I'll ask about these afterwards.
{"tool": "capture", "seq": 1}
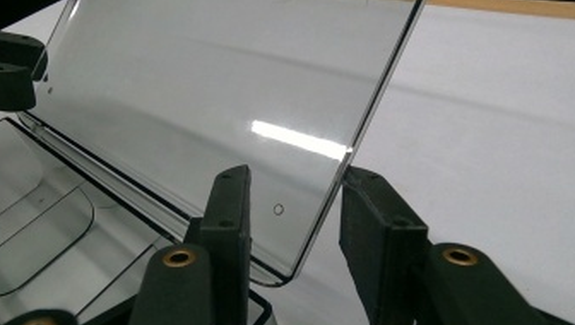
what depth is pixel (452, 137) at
19 centimetres
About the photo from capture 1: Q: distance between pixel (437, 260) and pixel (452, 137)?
14 centimetres
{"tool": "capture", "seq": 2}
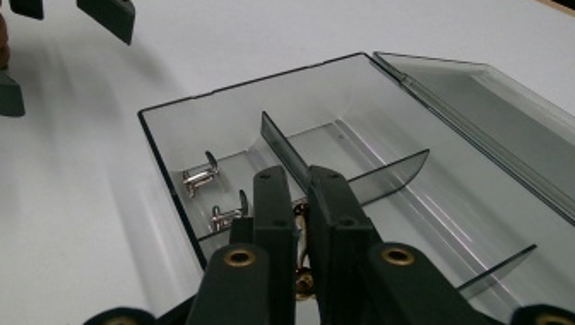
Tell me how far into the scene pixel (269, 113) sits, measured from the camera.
19 centimetres
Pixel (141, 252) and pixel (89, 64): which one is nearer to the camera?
pixel (141, 252)
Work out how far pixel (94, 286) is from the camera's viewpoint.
15 centimetres
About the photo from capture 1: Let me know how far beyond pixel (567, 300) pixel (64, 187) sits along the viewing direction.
7 centimetres
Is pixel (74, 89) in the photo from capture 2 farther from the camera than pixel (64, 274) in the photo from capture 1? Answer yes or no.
yes
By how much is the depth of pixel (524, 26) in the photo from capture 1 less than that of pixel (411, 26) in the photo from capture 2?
7 centimetres
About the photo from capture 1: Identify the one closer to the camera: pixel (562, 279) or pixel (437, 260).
pixel (437, 260)
